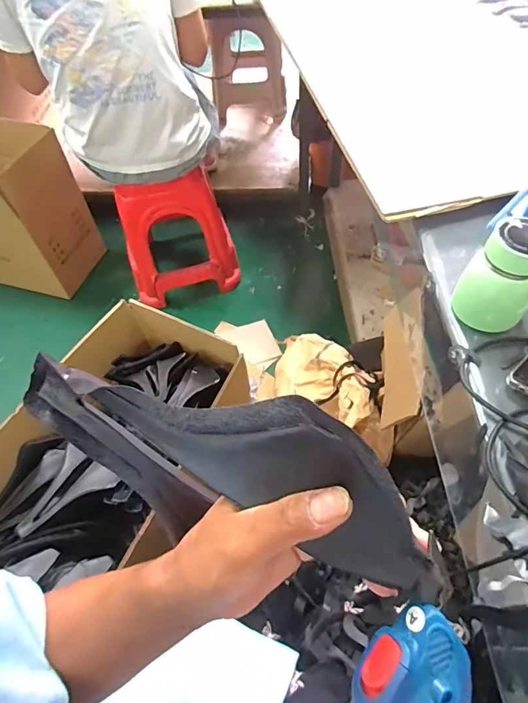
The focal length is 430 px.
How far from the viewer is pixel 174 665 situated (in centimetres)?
46.8

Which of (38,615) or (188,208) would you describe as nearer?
(38,615)

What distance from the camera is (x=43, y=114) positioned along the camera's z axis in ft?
7.186

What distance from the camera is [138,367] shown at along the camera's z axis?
888 millimetres

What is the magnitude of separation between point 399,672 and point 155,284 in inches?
62.76

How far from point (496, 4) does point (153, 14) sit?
82.5 centimetres

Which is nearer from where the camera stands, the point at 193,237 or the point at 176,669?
the point at 176,669

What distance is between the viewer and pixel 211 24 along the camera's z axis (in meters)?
1.965

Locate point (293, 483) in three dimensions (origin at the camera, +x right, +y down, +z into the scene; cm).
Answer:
(1.4, 6.2, 20.1)

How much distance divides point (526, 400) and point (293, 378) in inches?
33.30

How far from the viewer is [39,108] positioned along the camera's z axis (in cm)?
213.2

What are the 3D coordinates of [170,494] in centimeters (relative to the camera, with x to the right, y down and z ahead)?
(-5.9, 9.0, 26.9)

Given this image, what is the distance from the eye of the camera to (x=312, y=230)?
1.973m

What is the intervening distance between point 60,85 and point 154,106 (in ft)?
0.795

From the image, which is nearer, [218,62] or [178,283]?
[178,283]

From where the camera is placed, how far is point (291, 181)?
6.379ft

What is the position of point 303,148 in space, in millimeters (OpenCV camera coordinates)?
(165, -840, 1766)

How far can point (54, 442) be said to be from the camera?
3.003ft

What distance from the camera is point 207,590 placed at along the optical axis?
204 mm

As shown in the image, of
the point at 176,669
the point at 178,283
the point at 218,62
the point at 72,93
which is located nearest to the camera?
the point at 176,669

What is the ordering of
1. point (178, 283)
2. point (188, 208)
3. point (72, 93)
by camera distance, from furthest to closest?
point (178, 283)
point (188, 208)
point (72, 93)

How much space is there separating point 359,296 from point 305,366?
0.390 meters

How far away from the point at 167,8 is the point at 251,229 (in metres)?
1.023
